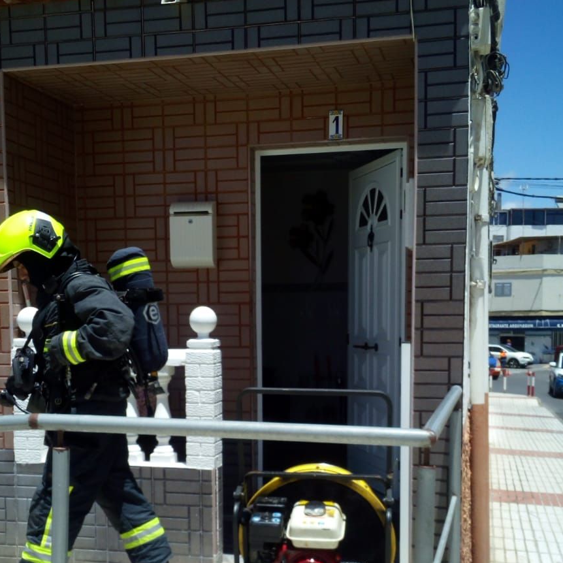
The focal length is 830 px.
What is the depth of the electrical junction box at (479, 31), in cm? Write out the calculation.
Endpoints: (481, 7), (481, 56)
Physical span ≈ 29.1 cm
Span in the image = 56 − 7 = 49 px
Distance from the camera = focal length × physical span / span in the image = 830 × 29.1 / 49 = 492.9 cm
